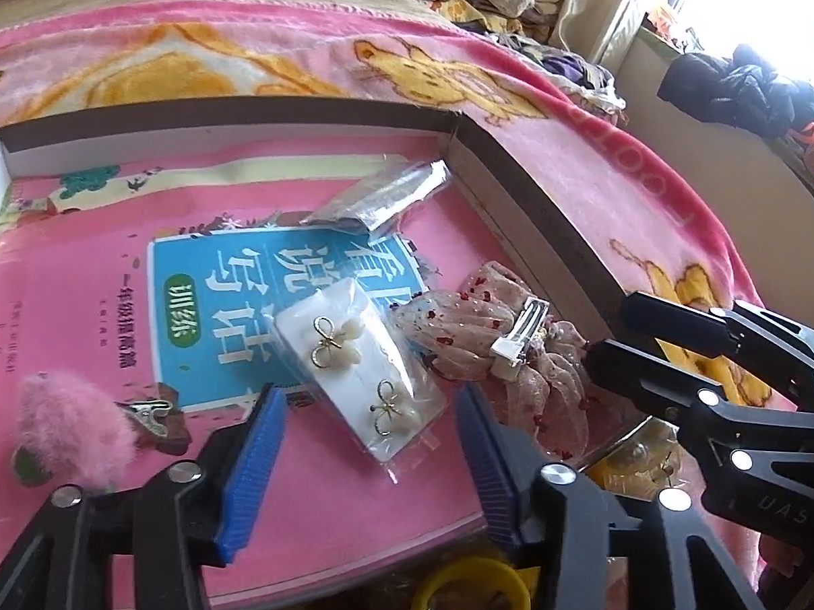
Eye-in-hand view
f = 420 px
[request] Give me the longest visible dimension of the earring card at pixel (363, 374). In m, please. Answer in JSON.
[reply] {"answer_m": 0.063}
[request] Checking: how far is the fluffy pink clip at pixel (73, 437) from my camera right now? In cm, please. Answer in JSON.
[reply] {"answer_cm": 8.5}
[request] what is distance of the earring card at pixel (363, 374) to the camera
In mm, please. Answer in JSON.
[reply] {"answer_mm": 142}
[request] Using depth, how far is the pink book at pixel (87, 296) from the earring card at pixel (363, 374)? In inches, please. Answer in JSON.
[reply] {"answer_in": 4.6}
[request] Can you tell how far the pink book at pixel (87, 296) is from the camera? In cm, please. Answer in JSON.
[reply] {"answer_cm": 14.4}
